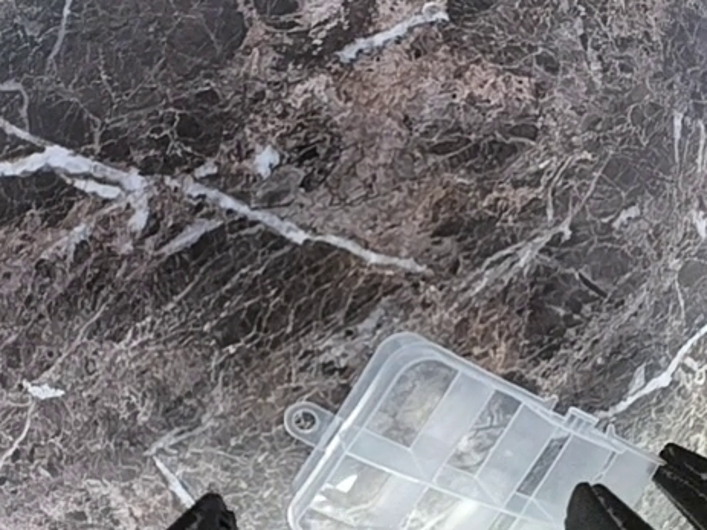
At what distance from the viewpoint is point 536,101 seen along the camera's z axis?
0.173m

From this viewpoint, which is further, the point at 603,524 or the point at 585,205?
the point at 585,205

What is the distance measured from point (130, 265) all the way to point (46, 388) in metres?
0.049

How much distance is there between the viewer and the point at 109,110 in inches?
5.63

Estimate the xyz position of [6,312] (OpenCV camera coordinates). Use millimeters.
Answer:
(-108, 16, 139)

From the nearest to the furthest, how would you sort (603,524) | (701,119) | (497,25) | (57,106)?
(603,524)
(57,106)
(497,25)
(701,119)

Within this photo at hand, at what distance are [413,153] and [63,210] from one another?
0.111m

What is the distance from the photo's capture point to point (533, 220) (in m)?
0.175

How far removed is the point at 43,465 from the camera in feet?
0.472

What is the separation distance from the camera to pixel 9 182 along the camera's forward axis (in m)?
0.137

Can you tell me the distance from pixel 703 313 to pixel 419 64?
165 millimetres

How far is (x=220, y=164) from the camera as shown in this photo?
0.498 ft

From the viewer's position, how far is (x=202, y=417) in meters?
0.155

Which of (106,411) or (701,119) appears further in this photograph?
(701,119)

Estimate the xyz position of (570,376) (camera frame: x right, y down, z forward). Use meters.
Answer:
(0.081, 0.043, 0.183)

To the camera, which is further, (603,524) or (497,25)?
(497,25)

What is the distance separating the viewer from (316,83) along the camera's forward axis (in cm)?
15.6

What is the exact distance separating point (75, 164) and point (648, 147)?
20.9 centimetres

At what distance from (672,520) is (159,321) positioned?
0.246m

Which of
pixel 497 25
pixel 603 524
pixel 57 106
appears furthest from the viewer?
pixel 497 25

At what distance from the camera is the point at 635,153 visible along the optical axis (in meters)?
0.184

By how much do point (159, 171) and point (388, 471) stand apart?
0.121 m

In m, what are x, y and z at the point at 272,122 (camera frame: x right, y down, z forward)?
(-0.025, -0.043, 0.154)
